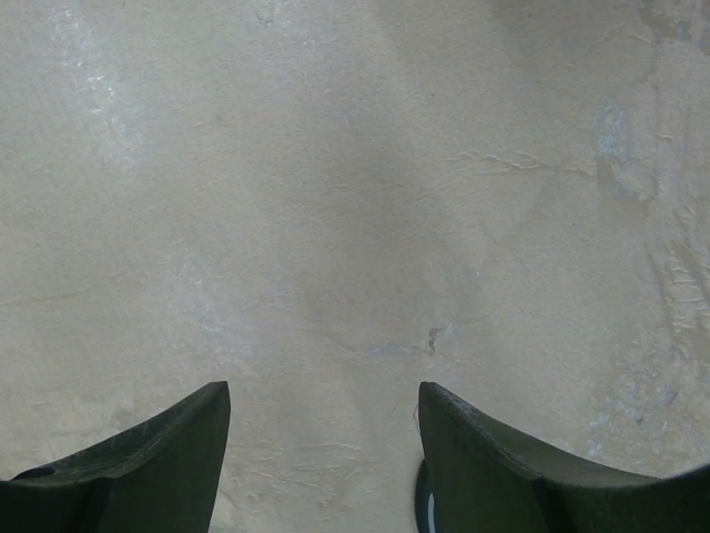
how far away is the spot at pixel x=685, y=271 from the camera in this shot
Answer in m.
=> roughly 0.219 meters
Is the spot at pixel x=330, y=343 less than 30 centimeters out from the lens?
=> yep
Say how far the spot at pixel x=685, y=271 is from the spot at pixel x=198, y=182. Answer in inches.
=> roughly 8.6 inches
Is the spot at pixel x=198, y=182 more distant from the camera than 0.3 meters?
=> nope
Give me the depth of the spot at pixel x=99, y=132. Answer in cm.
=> roughly 20.6 centimeters
